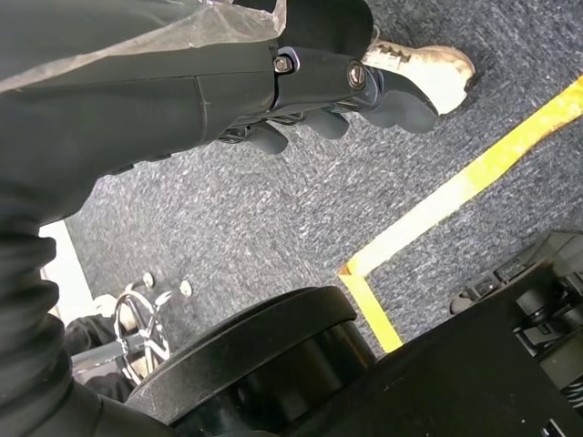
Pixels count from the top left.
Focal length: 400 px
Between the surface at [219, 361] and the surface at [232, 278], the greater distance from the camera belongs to the surface at [232, 278].
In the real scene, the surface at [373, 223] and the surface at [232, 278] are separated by 45 centimetres, point to point.
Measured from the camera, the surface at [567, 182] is 52 centimetres away.
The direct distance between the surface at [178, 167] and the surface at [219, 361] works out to 110 centimetres.
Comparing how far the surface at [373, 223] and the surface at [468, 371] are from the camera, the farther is the surface at [373, 223].
